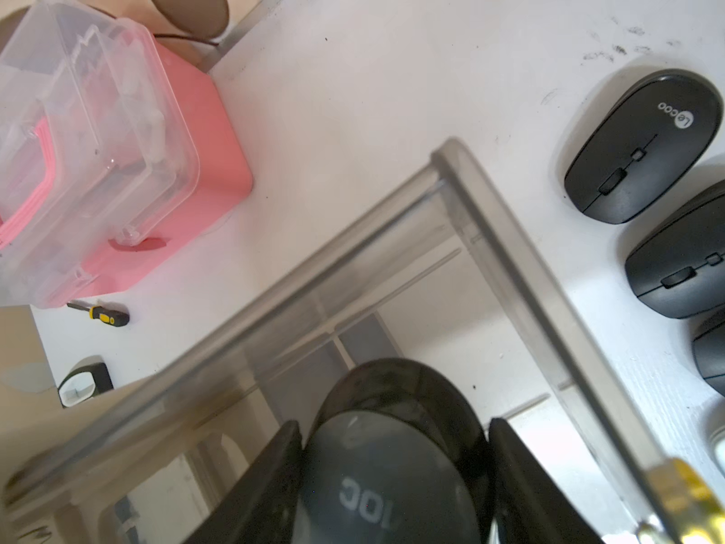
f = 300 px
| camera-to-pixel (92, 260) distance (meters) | 0.303 |
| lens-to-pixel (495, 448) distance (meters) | 0.086 |
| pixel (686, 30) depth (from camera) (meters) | 0.181 |
